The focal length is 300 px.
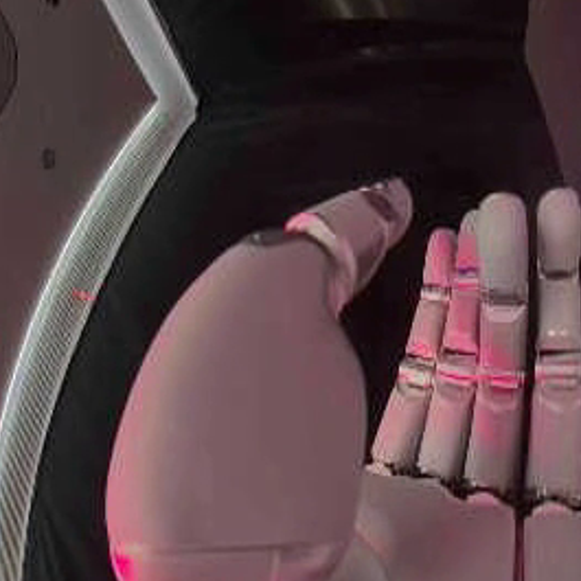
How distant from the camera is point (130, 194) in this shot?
1.314 m

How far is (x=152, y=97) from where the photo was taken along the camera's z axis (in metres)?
1.418

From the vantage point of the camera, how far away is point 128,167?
1.329 meters

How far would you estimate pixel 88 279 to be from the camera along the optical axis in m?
1.164

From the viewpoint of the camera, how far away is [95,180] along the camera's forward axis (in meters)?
1.273

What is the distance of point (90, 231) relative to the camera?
120.4 cm
